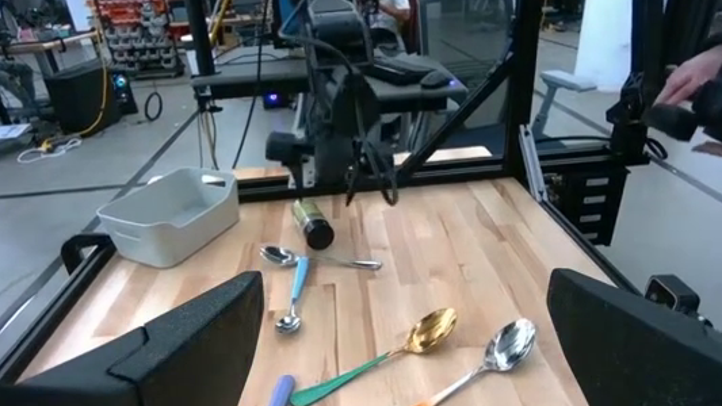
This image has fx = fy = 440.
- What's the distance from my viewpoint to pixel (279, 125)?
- 3.72 m
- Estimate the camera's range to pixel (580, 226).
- 0.92 m
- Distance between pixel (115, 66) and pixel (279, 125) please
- 2.79 m
